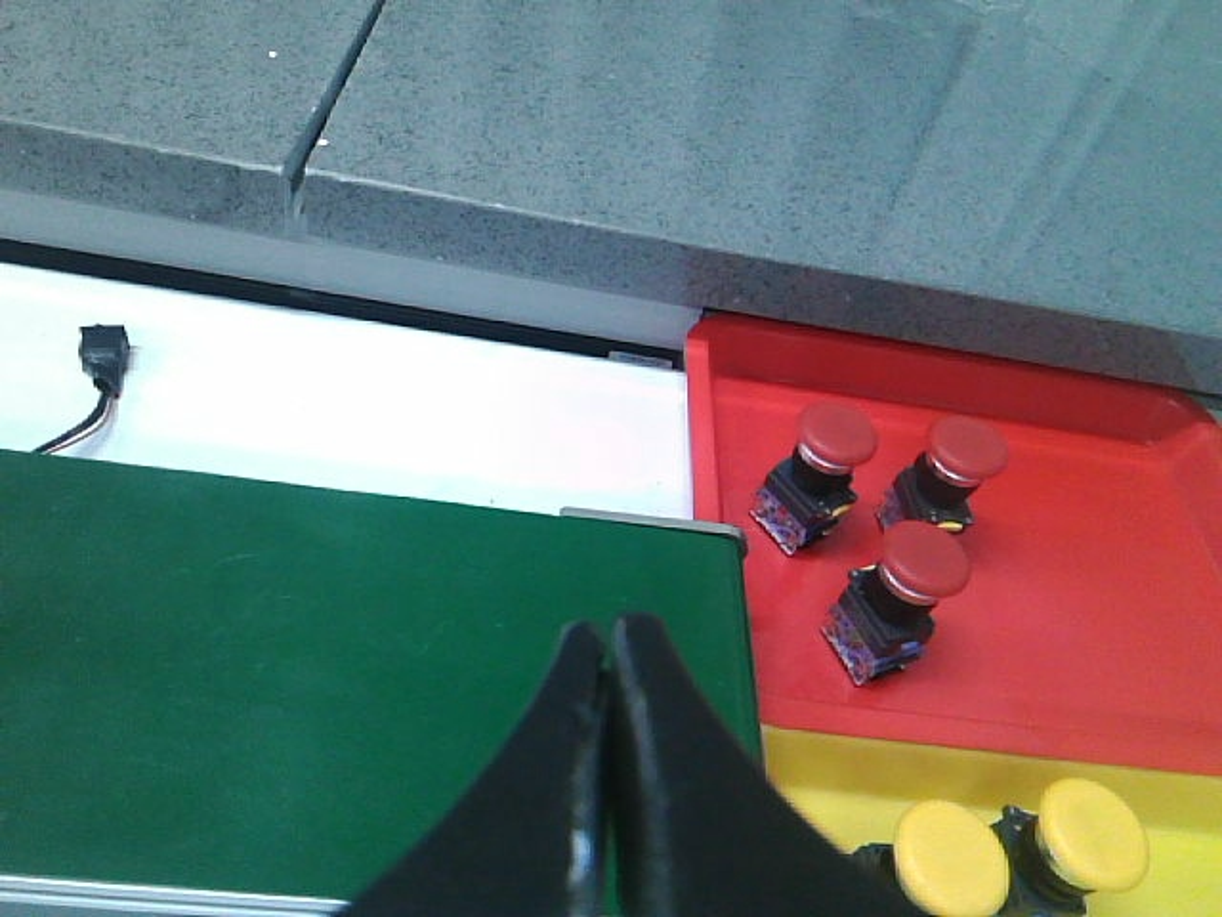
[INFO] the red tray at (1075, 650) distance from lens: 47 cm
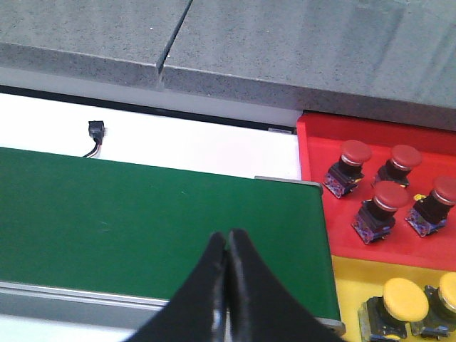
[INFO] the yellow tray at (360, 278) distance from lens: 39 cm
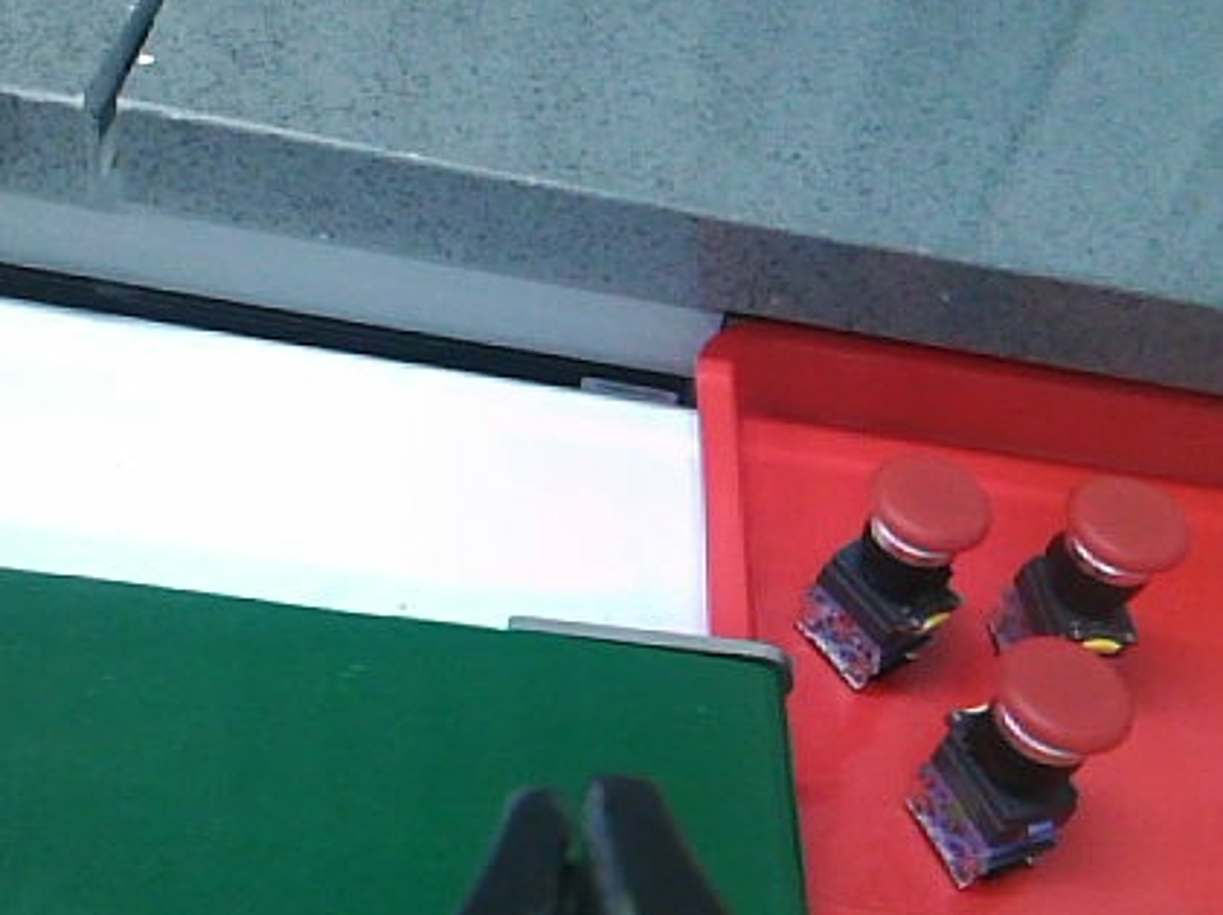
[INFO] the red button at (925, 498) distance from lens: 43 cm
